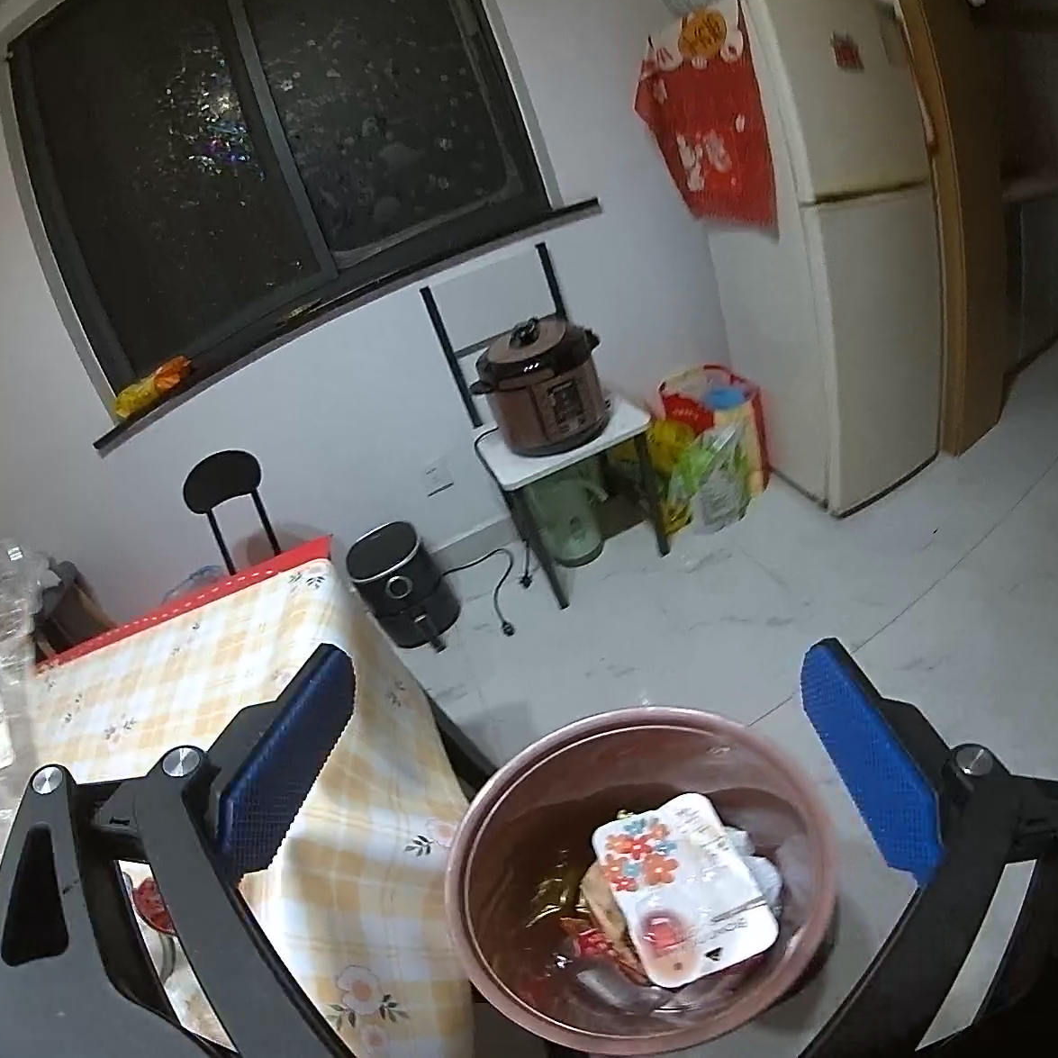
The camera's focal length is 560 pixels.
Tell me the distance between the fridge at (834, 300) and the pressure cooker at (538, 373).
68.7 centimetres
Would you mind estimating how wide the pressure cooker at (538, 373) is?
27.3 centimetres
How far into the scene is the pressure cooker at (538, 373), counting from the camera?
118.2 centimetres
